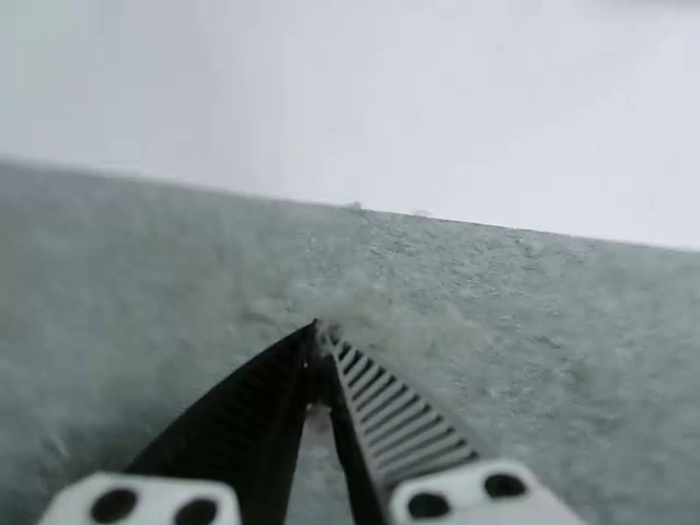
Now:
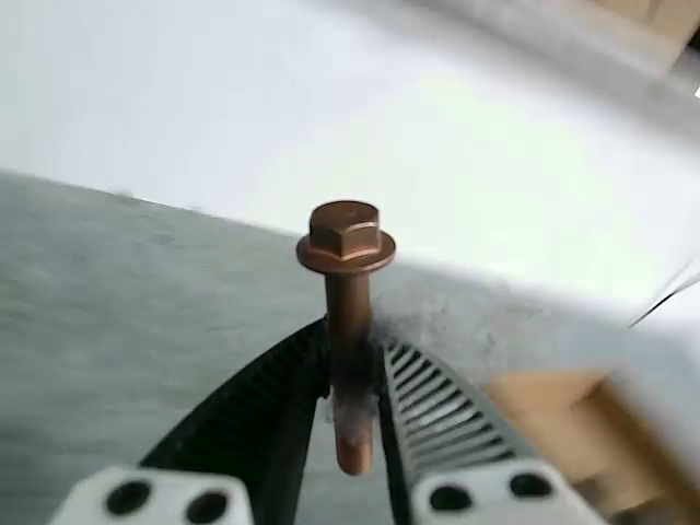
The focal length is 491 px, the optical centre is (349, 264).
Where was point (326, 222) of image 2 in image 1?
moved
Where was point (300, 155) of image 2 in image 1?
[551, 134]
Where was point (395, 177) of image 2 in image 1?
[673, 146]
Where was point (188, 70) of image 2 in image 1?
[432, 62]
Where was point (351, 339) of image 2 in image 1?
moved
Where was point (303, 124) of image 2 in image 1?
[555, 98]
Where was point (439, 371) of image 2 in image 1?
on the gripper
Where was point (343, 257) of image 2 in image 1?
moved
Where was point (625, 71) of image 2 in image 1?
out of view
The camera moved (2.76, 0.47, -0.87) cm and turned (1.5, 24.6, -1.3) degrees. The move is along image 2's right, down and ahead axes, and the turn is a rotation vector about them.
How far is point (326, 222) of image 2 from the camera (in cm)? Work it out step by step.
In image 1: it moved, so can't triangulate
Depth by eye ≈ 10.2 cm
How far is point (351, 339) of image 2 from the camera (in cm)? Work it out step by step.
In image 1: it moved, so can't triangulate
Depth by eye ≈ 11.7 cm
